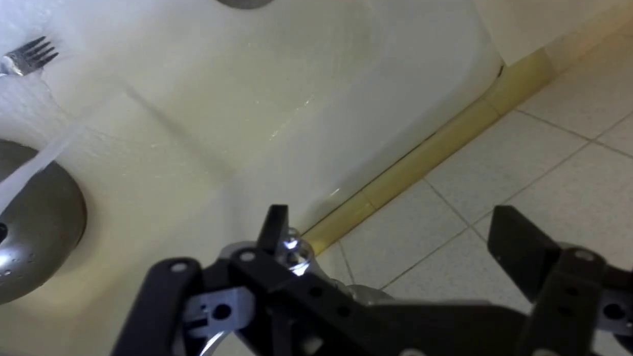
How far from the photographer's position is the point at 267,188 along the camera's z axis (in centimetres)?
52.6

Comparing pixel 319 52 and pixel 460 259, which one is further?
pixel 319 52

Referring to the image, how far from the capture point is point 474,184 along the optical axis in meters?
0.325

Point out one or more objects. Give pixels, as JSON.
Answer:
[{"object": "faucet", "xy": [296, 254]}]

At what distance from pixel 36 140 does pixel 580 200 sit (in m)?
0.571

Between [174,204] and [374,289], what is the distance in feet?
1.139

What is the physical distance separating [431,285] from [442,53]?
247 mm

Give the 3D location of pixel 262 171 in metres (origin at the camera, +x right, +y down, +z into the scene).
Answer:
(-0.075, -0.010, 0.523)

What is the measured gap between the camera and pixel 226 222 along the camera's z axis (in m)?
0.534

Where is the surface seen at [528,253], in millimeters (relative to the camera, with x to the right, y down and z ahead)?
(74, 26, 131)

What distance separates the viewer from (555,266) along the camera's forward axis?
10.9cm

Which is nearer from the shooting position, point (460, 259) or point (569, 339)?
point (569, 339)

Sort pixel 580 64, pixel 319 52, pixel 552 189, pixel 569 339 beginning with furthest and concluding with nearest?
pixel 319 52, pixel 580 64, pixel 552 189, pixel 569 339

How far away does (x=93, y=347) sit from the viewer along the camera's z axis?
48.5 centimetres

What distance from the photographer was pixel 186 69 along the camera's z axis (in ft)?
1.523

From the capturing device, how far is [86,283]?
0.555 metres

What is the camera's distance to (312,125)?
0.506 meters

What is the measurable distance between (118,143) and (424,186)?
0.384 m
